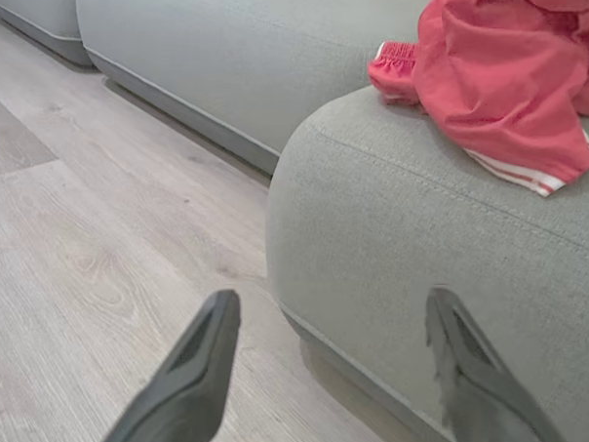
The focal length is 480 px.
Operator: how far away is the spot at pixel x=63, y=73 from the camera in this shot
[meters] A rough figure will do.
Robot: 1.67 m
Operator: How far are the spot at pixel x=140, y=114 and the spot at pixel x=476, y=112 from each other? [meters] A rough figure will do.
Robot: 1.20 m
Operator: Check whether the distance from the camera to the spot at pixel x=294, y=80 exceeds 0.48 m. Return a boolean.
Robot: true
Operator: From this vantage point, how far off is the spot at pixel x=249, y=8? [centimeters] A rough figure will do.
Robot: 93 cm
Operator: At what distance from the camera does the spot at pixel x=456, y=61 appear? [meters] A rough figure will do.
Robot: 0.38 m
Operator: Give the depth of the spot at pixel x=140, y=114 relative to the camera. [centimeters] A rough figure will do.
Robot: 139 cm
